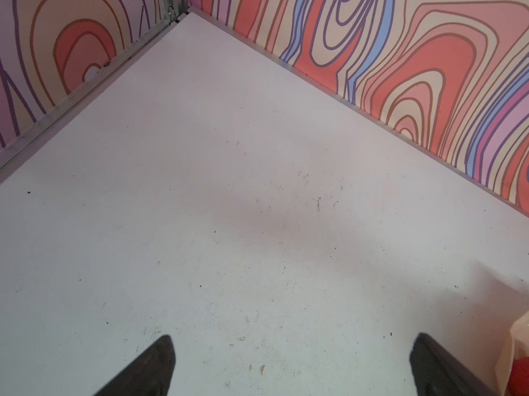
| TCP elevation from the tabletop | 18.1 centimeters. |
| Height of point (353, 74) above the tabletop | 2.8 centimeters. |
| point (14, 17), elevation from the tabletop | 5.3 centimeters. |
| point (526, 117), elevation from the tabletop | 11.4 centimeters. |
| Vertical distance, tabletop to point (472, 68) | 12.5 centimeters. |
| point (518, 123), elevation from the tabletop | 10.2 centimeters. |
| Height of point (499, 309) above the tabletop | 0.0 centimeters. |
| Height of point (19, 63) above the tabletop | 1.6 centimeters. |
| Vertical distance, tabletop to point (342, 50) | 5.1 centimeters. |
